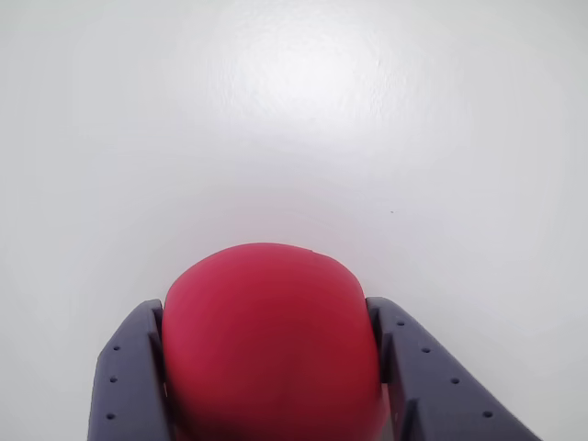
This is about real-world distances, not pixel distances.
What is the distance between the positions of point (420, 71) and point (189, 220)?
0.302 ft

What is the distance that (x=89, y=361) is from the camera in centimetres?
16.4

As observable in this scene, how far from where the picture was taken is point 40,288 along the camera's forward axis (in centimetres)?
16.3

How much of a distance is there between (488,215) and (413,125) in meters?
0.040

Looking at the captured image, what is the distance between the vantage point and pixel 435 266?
0.166 m

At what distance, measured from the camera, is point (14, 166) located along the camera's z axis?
0.160 metres

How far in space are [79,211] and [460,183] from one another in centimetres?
13.5

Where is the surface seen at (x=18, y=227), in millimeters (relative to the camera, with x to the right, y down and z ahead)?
(-123, 4, 162)

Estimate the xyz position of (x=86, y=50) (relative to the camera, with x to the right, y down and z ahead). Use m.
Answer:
(-0.092, -0.063, 0.159)

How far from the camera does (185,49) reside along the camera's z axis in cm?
16.0

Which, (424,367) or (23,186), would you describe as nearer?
(424,367)

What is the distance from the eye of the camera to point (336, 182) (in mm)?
164

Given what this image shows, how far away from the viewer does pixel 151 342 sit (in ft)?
0.353

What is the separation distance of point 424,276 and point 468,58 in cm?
7.7

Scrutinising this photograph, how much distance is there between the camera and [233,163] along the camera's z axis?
0.532ft
